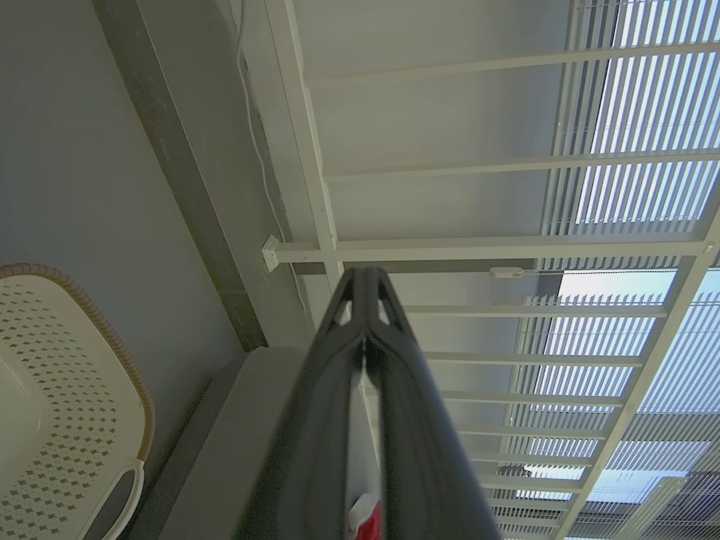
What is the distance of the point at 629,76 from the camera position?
68.9 cm

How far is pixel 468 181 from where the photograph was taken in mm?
978

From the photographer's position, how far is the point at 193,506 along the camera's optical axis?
51.3cm

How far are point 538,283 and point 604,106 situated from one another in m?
0.493

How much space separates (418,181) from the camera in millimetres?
993

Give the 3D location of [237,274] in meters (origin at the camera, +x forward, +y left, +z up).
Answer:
(0.768, 0.259, -0.010)

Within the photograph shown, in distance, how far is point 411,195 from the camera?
1023 millimetres

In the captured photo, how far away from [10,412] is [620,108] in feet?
3.583

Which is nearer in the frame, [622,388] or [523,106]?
[523,106]

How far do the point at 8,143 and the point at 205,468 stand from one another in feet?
1.672

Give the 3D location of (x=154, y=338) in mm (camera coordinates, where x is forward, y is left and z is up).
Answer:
(616, 351, -118)

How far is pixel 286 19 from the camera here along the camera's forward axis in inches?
22.91

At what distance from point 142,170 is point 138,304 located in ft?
0.729

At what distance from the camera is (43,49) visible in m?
0.418

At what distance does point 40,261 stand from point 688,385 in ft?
5.529

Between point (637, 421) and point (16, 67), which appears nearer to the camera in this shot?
point (16, 67)

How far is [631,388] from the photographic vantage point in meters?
1.067

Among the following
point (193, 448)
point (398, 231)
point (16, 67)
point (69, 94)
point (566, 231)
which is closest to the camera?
point (16, 67)

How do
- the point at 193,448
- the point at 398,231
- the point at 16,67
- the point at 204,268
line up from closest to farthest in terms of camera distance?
the point at 16,67 → the point at 193,448 → the point at 204,268 → the point at 398,231

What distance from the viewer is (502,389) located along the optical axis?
124.0cm

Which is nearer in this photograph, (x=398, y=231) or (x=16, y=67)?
(x=16, y=67)

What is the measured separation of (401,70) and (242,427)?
2.170 ft

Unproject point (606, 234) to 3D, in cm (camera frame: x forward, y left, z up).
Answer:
(83.9, -56.6, 8.2)
